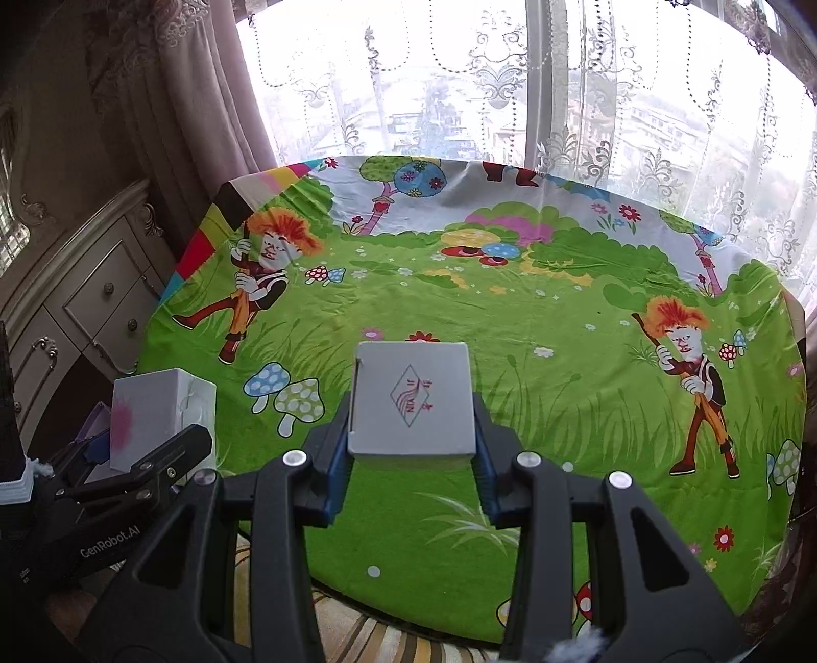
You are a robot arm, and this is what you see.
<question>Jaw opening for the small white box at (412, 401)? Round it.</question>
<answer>approximately 4 cm</answer>
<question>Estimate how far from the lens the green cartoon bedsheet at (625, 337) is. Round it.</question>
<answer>approximately 30 cm</answer>
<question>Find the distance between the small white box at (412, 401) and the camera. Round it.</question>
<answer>approximately 10 cm</answer>
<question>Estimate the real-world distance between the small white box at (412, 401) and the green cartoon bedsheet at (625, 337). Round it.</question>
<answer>approximately 32 cm</answer>
